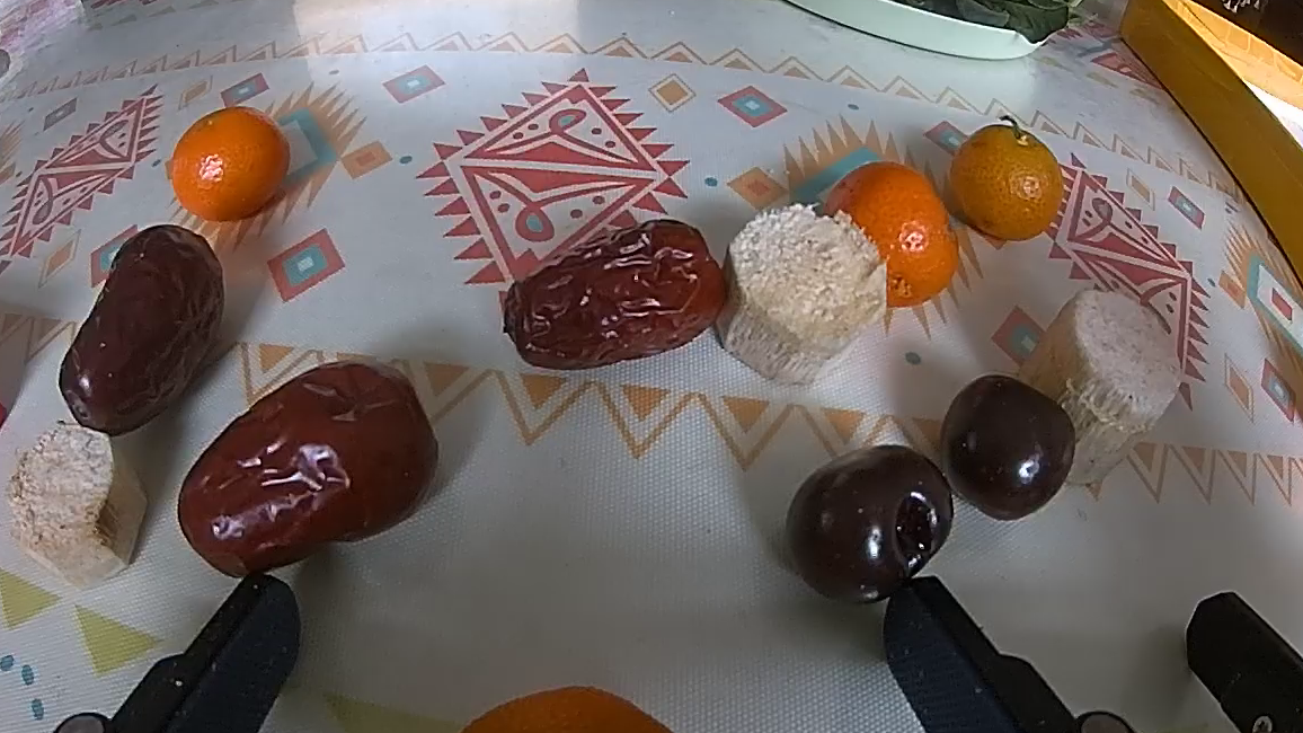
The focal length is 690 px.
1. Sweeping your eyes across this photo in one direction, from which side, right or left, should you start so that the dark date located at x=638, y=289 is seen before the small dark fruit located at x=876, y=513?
left
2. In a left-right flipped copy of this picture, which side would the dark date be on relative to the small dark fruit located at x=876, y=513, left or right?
right
